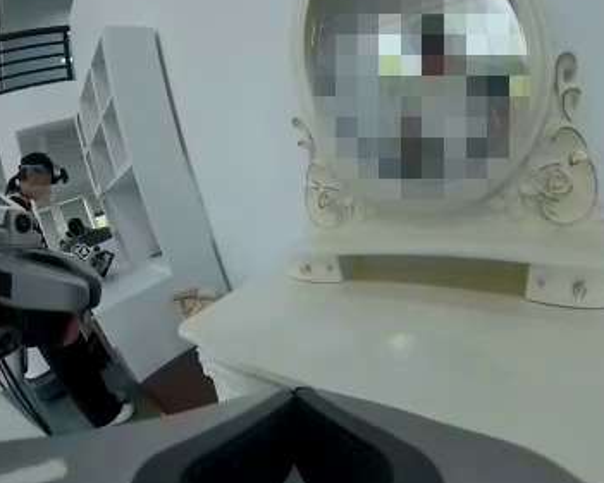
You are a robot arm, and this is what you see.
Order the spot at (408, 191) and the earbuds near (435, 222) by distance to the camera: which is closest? I don't see the earbuds anywhere in the frame.
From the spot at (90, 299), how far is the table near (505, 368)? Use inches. 18.8 inches
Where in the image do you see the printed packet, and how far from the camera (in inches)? I can't see the printed packet here.
